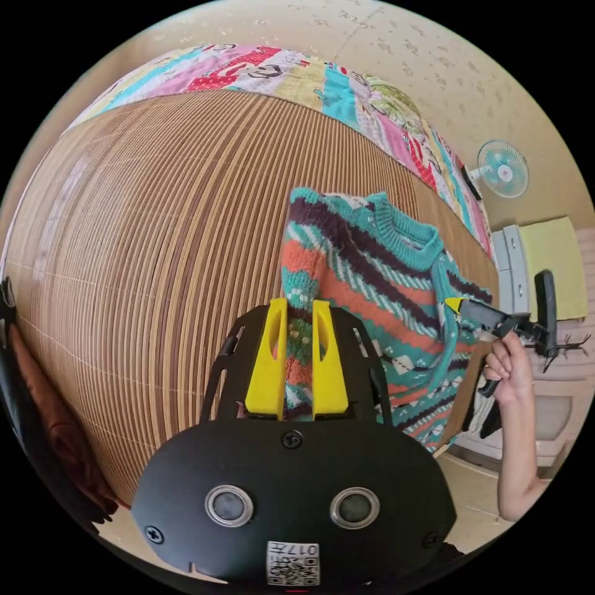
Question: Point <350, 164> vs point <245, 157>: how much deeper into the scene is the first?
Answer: Estimated 7.3 cm.

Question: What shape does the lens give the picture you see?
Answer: A round fisheye view with black corners.

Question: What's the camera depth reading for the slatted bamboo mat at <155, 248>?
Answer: The depth is 15.6 cm.

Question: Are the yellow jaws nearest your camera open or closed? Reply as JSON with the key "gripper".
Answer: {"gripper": "open"}

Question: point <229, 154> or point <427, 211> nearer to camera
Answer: Point <229, 154> is the nearer one.

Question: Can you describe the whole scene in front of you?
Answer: A patterned knit sweater in teal, orange, dark purple and white lies on a slatted brown mat, with yellow gripper jaws at its near side. A hand on the right holds another black gripper device with a yellow tip by the garment. Behind are a colourful patterned cloth, a small fan and a patterned wall.

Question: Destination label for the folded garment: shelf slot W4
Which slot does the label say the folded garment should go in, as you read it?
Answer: Slot W4

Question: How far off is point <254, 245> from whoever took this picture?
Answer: That's 19.9 cm.

